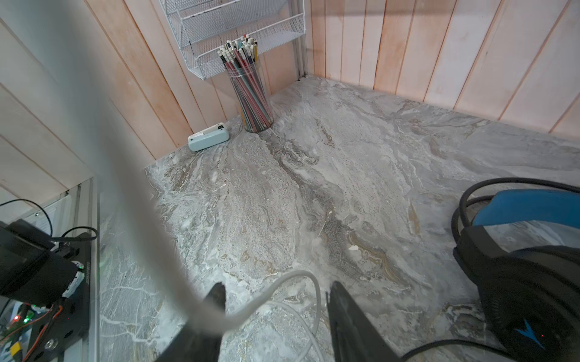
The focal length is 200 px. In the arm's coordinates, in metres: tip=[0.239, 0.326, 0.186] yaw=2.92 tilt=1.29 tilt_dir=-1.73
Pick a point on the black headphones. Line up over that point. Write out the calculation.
Black headphones: at (506, 279)
Going straight down, the gripper lands at: (309, 356)
Gap right in the image ≈ 0.172 m
Gap up in the image ≈ 0.032 m
Image right, in the arm's axes = (cos(yaw), sin(yaw)) = (cos(2.92), sin(2.92)) = (-0.976, 0.220)
Image up, in the arm's axes = (-sin(yaw), cos(yaw)) = (-0.220, -0.976)
Move = gap right × image right + gap up × image up = 0.172 × (-0.976, 0.220) + 0.032 × (-0.220, -0.976) = (-0.175, 0.007) m
Goal = tip + move = (0.239, 0.326) + (-0.175, 0.007) = (0.064, 0.333) m
Length of the move = √((-0.175)² + 0.007²) = 0.175 m
Lined up before the move (within 0.02 m)? 0.175 ≥ 0.02, so no
